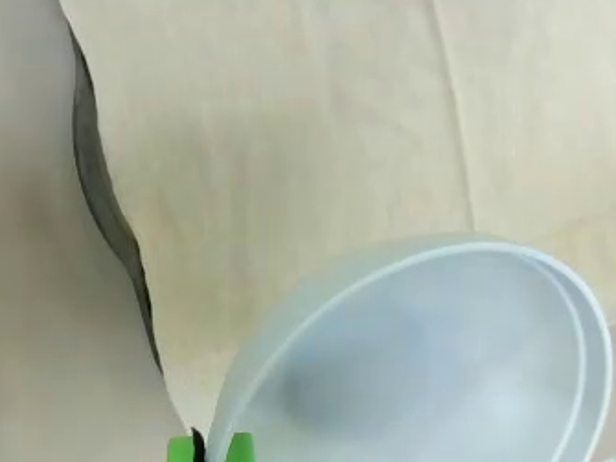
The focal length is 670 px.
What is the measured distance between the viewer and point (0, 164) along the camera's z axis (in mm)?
342

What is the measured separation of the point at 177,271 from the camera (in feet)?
1.208

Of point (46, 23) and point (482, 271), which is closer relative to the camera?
point (482, 271)

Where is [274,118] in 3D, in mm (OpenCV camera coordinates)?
(-17, -62, 364)

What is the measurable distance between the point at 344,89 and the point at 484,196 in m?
0.114

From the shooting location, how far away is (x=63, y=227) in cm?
36.0

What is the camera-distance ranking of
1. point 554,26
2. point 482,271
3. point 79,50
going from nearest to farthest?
1. point 482,271
2. point 79,50
3. point 554,26

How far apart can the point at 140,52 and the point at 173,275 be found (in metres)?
0.125

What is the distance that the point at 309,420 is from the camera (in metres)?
0.174

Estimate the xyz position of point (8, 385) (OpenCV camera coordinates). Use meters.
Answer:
(-0.182, 0.097, 0.375)

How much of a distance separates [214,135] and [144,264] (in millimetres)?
81

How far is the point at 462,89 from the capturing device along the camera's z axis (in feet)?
1.285

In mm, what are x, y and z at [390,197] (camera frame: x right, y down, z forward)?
(49, -19, 392)

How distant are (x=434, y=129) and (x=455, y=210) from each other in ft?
0.171

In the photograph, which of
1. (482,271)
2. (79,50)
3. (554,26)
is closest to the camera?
(482,271)

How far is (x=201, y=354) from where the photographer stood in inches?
14.88

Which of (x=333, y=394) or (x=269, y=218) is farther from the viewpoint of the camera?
(x=269, y=218)

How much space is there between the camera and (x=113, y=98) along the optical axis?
1.110 feet

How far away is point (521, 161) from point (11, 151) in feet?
1.010

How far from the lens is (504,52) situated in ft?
1.295

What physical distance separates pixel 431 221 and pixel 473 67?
97 millimetres

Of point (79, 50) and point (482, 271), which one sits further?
point (79, 50)

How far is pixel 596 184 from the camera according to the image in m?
0.431
